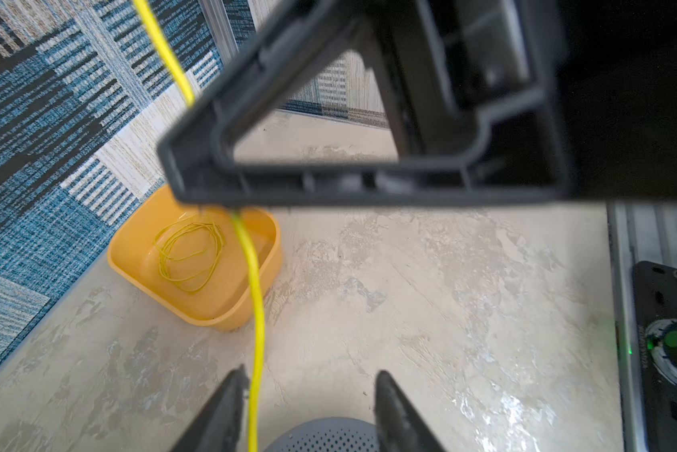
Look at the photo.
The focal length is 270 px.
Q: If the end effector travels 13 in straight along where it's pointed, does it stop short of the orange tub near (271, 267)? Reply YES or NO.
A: NO.
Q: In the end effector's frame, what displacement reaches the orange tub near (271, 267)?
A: 47 mm to the left / 108 mm down / 235 mm forward.
